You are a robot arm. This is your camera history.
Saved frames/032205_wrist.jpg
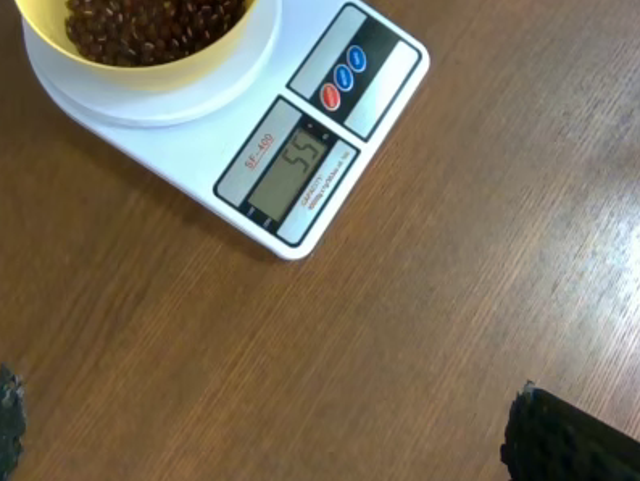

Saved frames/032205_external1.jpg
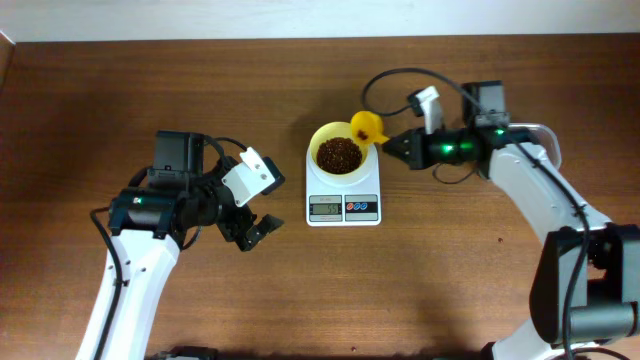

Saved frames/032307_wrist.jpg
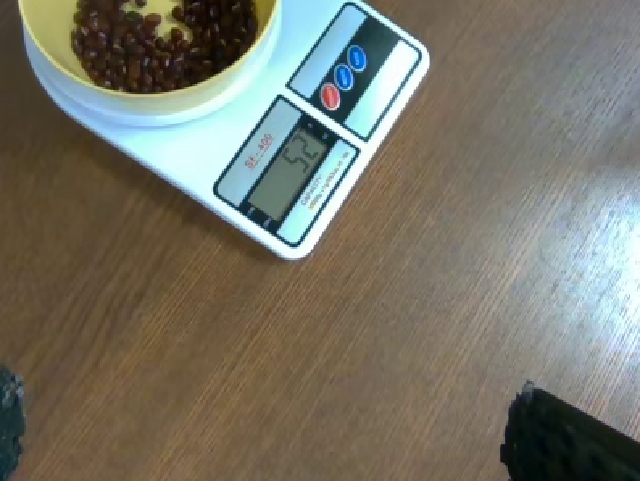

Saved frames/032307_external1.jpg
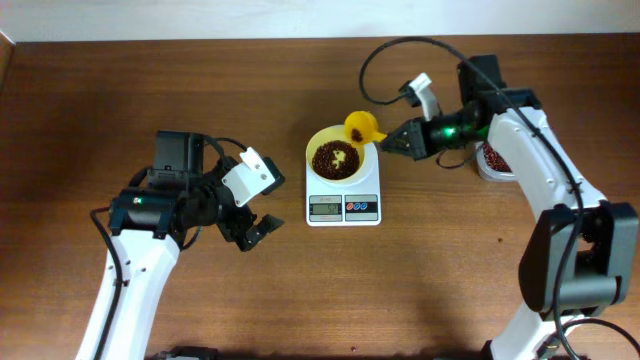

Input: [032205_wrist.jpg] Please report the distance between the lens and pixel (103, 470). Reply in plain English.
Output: The camera is 26.3 cm from pixel (103, 470).
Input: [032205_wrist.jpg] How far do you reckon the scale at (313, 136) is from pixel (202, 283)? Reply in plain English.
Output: Around 10.2 cm.
